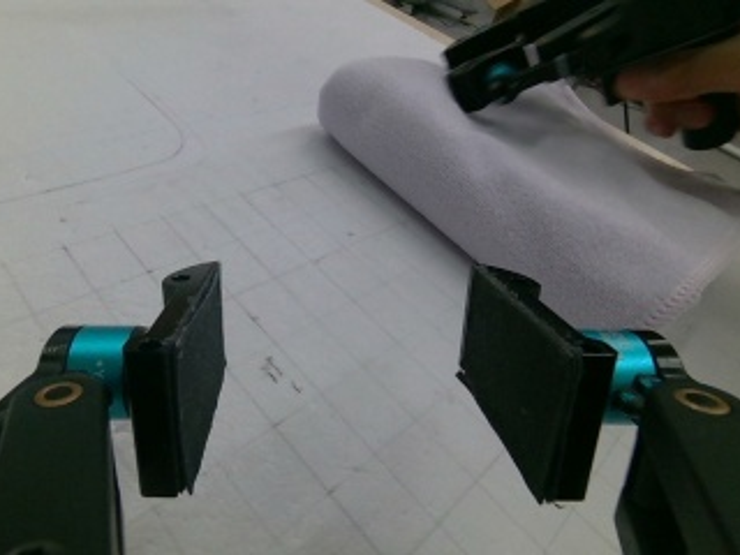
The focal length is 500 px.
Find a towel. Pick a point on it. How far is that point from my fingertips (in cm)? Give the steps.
Where the fingertips would meet: at (339, 310), depth ≈ 11.4 cm
Towel: at (560, 204), depth ≈ 19.6 cm
Ahead = object depth - fingertip depth = 19.6 - 11.4 = 8.2 cm
Right of the fingertips ≈ 9.4 cm
Down from the fingertips ≈ -3.6 cm
Straight-line distance = sqrt(ahead^2 + right^2 + down^2) = sqrt(8.2^2 + 9.4^2 + (-3.6)^2) = 13.0 cm
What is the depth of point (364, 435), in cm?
15.1
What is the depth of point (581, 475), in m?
0.07
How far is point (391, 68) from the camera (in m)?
0.24
